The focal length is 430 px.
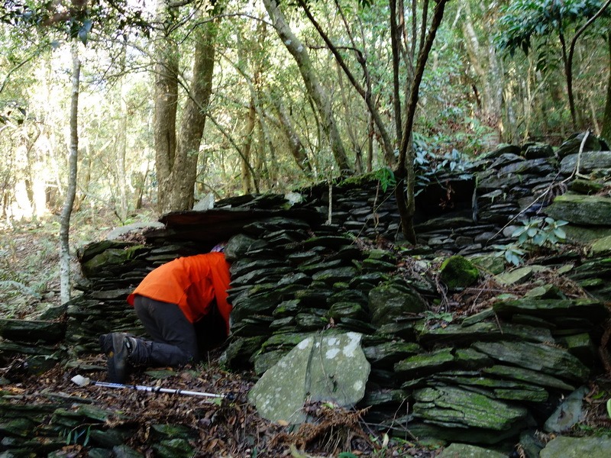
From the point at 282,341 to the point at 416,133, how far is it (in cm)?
384

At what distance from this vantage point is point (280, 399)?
3.78m

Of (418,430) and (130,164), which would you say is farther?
(130,164)

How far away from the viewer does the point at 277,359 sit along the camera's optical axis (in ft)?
14.1

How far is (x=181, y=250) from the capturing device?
19.6 ft

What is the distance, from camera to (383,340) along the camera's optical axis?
12.9 feet

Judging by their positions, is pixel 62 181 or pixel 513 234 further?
pixel 62 181

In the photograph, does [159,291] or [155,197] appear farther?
[155,197]

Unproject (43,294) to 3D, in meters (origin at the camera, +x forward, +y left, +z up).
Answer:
(8.94, 5.44, -1.36)

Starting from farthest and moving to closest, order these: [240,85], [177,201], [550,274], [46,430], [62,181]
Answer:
[62,181] → [240,85] → [177,201] → [550,274] → [46,430]

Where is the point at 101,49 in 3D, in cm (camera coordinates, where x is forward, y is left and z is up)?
(783, 371, 326)

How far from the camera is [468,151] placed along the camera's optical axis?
24.1ft

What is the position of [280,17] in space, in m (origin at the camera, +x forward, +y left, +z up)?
(7.10, 0.41, 3.50)

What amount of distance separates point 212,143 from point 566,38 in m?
8.91

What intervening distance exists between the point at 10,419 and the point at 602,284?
4756 mm

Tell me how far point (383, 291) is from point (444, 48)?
821cm

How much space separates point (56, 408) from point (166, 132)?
20.4 feet

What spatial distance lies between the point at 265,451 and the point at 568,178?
178 inches

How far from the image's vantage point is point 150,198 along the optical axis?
1830 centimetres

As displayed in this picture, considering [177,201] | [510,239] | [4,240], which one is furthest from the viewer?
[4,240]

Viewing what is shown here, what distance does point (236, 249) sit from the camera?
5402 mm

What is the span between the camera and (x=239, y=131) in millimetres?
11344

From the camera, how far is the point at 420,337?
3.78 m
